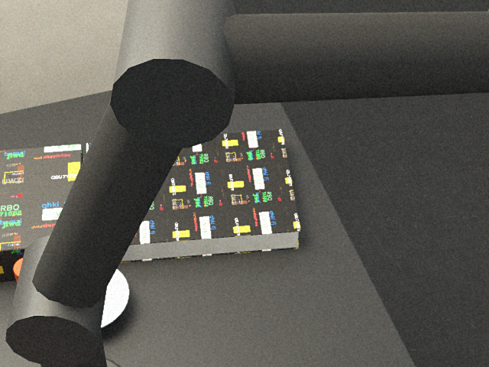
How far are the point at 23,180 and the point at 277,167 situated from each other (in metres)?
0.27

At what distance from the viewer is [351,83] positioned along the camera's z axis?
61.8 centimetres

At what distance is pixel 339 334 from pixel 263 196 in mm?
174

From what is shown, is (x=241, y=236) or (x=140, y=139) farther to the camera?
(x=241, y=236)

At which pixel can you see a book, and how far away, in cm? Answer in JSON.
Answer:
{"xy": [221, 201], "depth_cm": 105.8}

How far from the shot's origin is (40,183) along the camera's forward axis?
1044 millimetres

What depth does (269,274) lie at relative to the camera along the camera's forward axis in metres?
1.03

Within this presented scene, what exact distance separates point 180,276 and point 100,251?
0.34 meters

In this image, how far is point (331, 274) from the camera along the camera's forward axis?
3.379 feet

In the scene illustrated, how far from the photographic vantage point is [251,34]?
1.930 feet

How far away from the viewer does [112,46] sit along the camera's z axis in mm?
1390

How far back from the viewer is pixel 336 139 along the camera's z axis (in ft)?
7.26

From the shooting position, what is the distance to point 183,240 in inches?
40.26

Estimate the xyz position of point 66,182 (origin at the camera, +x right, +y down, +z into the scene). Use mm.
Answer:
(-187, -1, 1045)

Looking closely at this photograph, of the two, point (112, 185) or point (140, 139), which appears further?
point (112, 185)

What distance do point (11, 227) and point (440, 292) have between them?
1129 millimetres

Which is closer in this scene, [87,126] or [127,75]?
[127,75]

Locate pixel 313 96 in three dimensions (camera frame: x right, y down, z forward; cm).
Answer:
(4.3, -5.4, 61.9)
